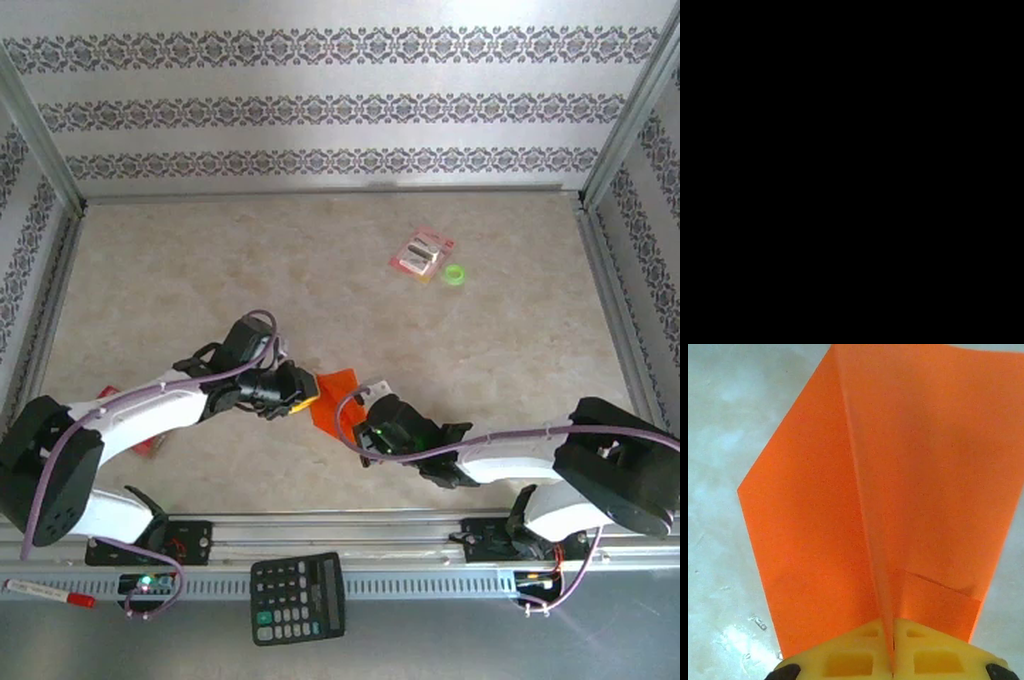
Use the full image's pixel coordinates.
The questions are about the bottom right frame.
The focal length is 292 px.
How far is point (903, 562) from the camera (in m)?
0.10
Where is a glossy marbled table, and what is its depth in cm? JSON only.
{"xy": [698, 433], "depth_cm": 13.3}
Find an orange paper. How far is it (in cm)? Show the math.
Location: (934, 469)
Opposite edges: (761, 453), (1005, 537)
Size in pixels = √((1005 - 761)² + (537 - 453)²) = 258 px
Actual size ≈ 10.5 cm
Distance from the camera = focal length × actual size / size in pixels = 292 × 10.5 / 258 = 11.9 cm
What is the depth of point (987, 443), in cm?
11.2
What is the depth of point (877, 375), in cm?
12.4
